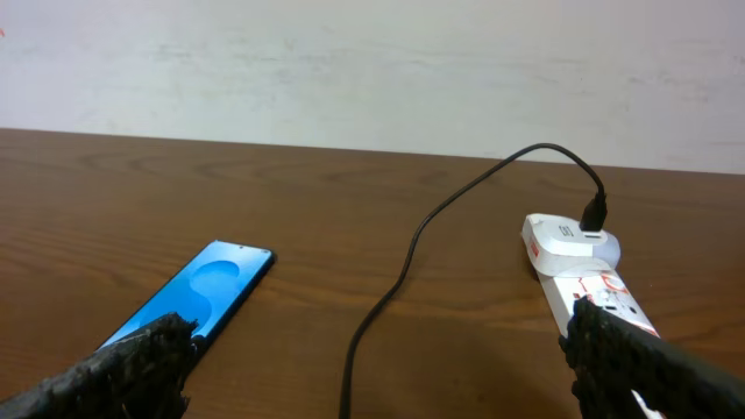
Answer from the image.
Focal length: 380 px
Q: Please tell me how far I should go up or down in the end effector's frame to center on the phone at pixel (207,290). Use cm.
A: Down 13cm.
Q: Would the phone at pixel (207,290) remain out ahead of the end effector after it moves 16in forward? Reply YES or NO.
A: NO.
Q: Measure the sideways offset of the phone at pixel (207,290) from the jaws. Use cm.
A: Left 14cm.
